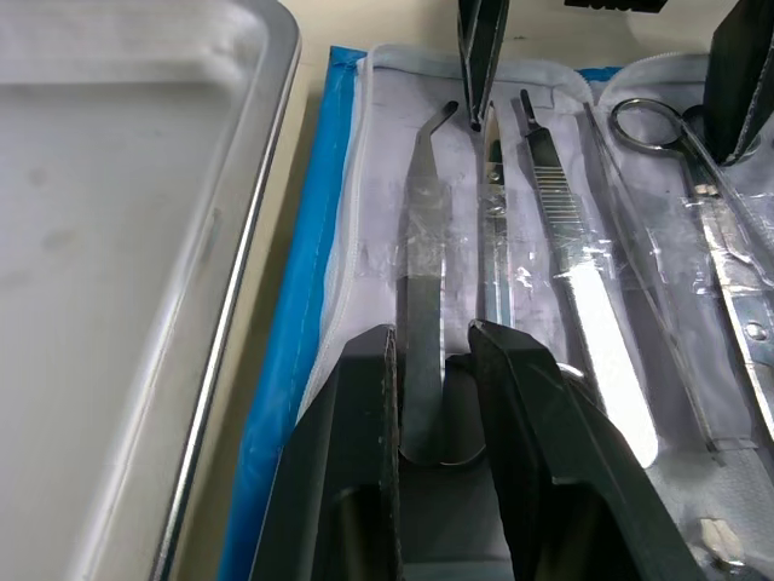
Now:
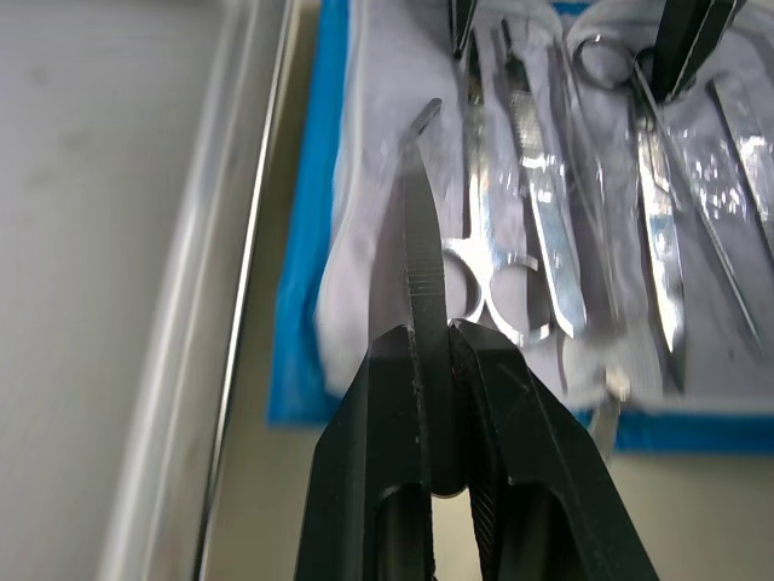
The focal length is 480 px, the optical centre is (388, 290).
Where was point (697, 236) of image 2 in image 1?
out of view
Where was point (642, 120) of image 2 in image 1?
[701, 183]
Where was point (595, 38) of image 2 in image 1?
[632, 99]
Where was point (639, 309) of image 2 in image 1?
[735, 422]
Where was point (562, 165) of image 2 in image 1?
[607, 241]
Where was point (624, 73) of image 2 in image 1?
[671, 134]
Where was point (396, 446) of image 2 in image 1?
on the gripper
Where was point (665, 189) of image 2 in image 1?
[746, 261]
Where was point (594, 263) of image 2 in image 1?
[663, 361]
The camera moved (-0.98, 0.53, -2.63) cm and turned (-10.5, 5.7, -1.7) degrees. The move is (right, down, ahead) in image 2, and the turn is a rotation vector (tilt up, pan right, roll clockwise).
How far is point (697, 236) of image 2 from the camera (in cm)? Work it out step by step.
In image 1: out of view, so can't triangulate
Depth: about 14.7 cm
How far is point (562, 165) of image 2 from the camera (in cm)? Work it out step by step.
In image 1: (607, 241)
Lens distortion: small
With the camera's turn undone = (607, 241) rotated by (10.5, -5.7, 1.7) degrees = (561, 159)
Shift in y = 159 - 165 = -6 px, too small to triangulate
Depth: about 15.2 cm
